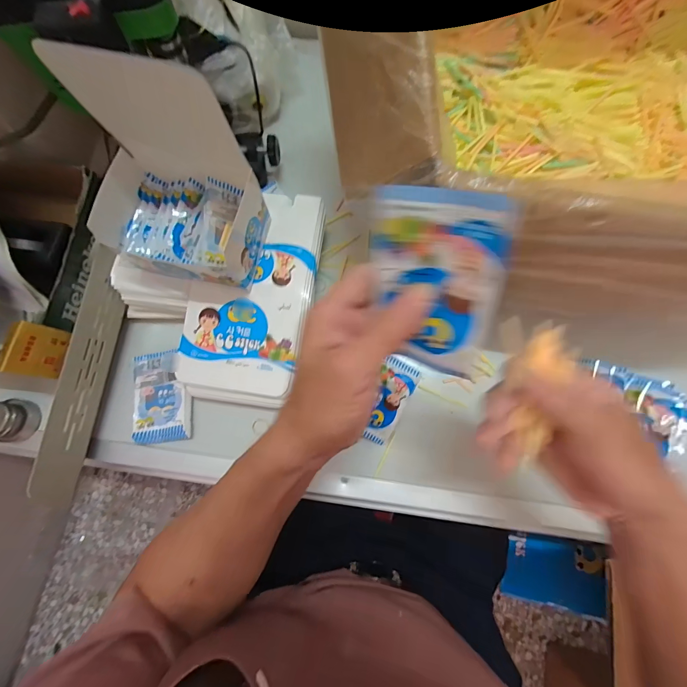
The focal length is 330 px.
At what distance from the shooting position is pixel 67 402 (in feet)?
1.155

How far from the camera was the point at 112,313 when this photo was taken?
15.63 inches

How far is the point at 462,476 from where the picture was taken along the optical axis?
0.408 metres

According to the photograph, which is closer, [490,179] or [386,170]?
[490,179]

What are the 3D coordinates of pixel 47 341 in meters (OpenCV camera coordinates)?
(-0.324, -0.002, 0.356)

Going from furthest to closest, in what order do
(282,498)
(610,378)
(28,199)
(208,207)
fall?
(28,199) > (610,378) > (208,207) > (282,498)

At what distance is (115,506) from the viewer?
0.948 m

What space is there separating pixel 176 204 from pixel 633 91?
49.9 centimetres

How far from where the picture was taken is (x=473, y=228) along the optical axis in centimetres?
15.2

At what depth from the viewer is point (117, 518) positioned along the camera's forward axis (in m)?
0.946

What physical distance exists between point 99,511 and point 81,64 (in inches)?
43.63

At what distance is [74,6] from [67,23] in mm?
15

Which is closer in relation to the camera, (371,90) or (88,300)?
(371,90)

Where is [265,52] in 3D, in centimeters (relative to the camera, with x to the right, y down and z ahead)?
(-11.1, -41.5, 46.3)

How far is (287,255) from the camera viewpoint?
39.9 cm

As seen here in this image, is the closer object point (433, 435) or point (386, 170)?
point (386, 170)

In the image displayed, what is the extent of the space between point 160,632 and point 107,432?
26.3 cm

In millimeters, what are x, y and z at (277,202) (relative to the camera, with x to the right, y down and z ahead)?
(-84, -178, 411)

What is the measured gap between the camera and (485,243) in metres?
0.153

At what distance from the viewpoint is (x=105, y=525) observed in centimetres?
93.9

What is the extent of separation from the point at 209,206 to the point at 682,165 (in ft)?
1.561

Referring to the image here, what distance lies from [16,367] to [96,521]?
0.862 metres

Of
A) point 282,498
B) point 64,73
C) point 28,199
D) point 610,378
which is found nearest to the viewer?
point 282,498
